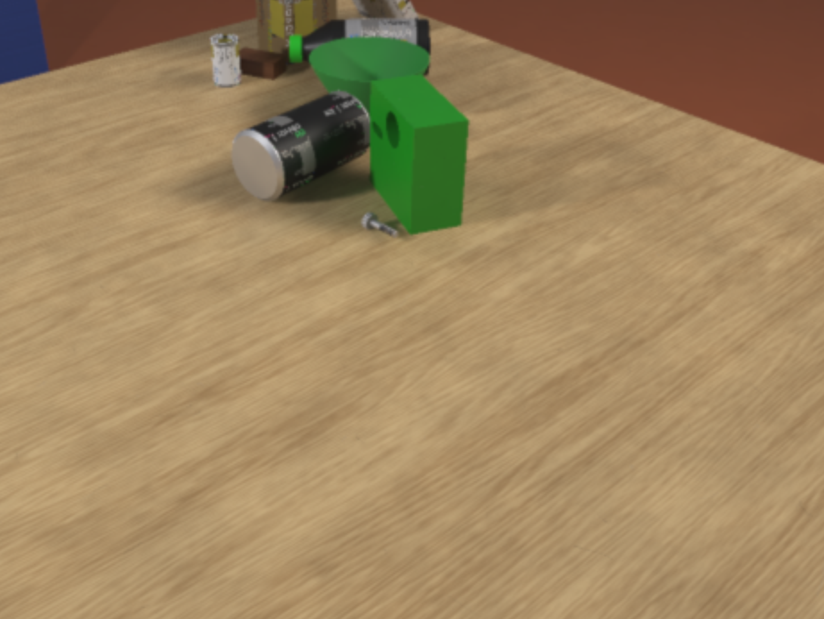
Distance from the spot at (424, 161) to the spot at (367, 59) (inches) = 11.6
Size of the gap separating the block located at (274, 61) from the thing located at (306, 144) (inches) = 6.9
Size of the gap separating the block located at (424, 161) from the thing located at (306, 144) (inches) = 0.7
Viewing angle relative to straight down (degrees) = 54
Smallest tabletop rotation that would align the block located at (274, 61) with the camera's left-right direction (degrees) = 21
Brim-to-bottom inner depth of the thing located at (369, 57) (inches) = 2.2
